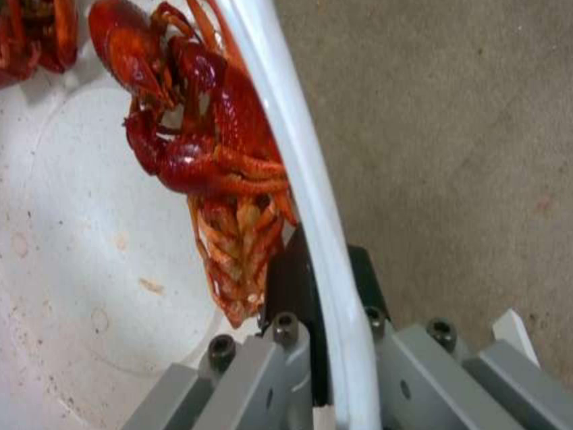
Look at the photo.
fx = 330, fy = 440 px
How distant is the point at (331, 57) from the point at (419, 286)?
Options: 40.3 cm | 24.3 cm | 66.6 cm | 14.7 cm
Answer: 40.3 cm
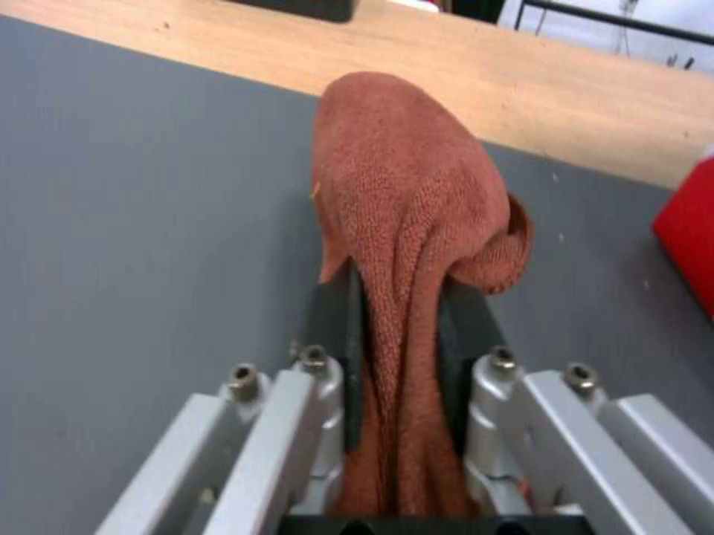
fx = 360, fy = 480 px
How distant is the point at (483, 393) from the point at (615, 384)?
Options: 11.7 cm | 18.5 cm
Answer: 18.5 cm
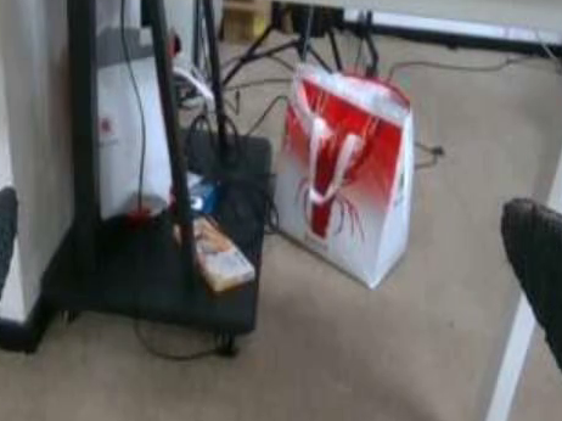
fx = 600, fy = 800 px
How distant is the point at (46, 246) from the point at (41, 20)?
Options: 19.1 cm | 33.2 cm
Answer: 33.2 cm
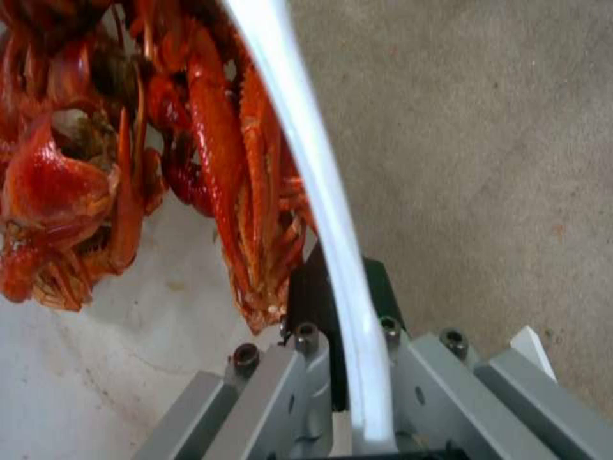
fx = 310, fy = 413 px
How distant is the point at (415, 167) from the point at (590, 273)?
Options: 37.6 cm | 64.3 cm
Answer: 37.6 cm
